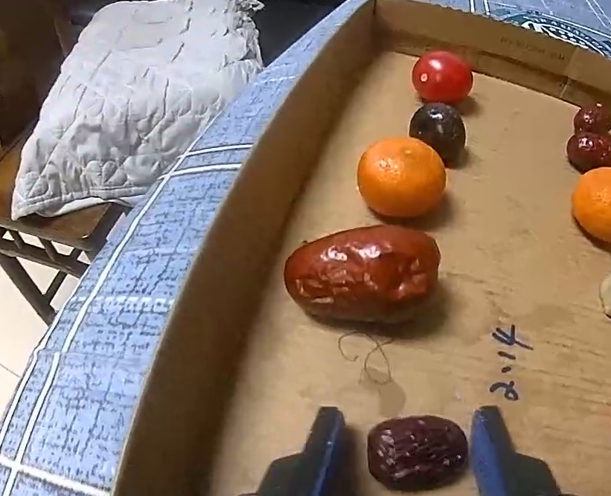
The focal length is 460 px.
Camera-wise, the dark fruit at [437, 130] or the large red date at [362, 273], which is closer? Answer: the large red date
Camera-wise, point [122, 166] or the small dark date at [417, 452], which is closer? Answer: the small dark date at [417, 452]
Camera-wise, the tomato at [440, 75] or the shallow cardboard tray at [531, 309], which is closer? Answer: the shallow cardboard tray
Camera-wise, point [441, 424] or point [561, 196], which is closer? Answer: point [441, 424]
